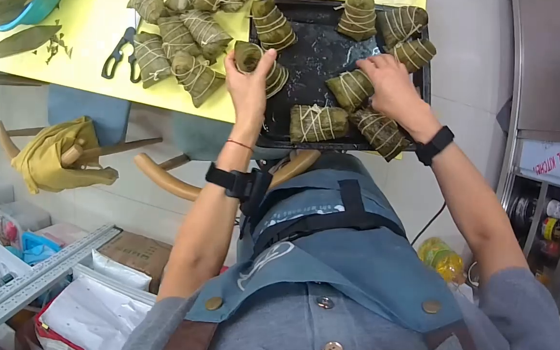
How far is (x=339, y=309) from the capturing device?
21.3 centimetres

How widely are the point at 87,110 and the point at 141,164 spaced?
1.428 ft

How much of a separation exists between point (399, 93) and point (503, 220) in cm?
22.6

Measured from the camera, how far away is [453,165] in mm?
329

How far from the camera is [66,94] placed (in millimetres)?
790

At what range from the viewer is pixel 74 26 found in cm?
51.8

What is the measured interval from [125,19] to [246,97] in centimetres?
37.1

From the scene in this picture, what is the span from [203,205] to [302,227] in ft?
0.426

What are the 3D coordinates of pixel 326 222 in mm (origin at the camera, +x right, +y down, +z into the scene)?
(60, 63, 383)

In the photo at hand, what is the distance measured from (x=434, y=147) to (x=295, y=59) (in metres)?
0.312

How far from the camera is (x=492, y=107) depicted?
50.39 inches

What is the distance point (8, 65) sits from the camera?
52.6cm

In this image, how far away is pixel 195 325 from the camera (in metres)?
0.202

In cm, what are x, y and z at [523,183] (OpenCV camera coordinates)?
(115.9, 9.5, 105.7)

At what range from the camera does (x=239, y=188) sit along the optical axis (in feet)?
1.297

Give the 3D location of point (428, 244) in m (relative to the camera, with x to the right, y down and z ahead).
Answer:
(0.755, 0.376, 1.352)

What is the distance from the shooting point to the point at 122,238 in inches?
53.27
